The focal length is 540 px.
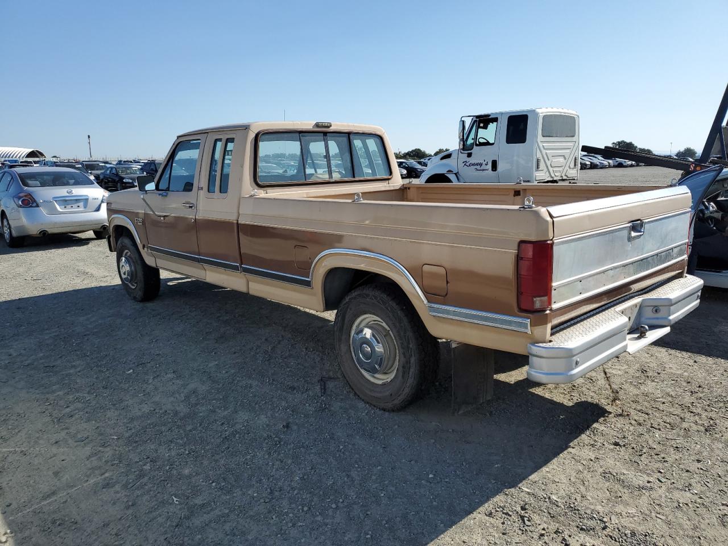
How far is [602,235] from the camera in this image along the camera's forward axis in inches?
125

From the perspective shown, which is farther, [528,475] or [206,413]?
[206,413]

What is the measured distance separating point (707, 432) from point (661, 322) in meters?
0.75

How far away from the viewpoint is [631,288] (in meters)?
3.60

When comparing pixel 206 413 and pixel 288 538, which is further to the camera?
pixel 206 413

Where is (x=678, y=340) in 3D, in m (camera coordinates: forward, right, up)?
(5.11, 2.98, -0.64)

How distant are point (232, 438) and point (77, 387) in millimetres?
1731

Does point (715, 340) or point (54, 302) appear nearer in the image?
point (715, 340)

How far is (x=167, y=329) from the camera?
5859 mm

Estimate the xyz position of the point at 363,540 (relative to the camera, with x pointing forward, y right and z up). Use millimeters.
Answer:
(2658, -1, -1316)

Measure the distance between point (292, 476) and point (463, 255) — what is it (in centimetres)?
164

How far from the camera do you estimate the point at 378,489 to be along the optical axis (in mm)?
3055

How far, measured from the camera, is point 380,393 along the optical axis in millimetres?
3889

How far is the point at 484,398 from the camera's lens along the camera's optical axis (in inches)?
150

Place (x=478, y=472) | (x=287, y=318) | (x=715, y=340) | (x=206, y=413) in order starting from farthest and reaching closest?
(x=287, y=318)
(x=715, y=340)
(x=206, y=413)
(x=478, y=472)

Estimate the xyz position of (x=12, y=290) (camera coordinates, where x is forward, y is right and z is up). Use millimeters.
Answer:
(7793, -5072, -250)

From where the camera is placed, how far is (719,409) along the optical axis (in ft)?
12.5

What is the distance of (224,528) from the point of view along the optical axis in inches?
109

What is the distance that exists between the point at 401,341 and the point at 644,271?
1.72 m

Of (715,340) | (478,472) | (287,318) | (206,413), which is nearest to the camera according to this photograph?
(478,472)

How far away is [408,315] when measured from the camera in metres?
3.61

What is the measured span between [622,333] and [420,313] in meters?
1.21

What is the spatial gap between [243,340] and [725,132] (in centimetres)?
1127
